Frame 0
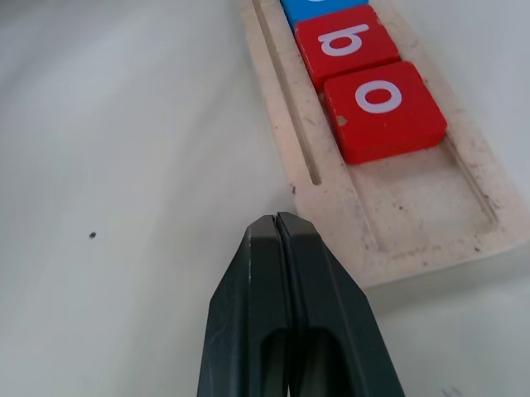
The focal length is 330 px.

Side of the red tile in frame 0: right.
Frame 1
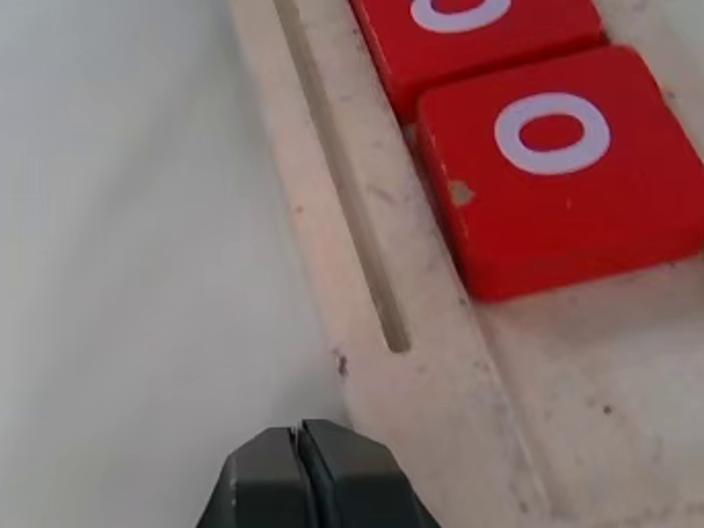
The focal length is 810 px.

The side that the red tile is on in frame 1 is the right.
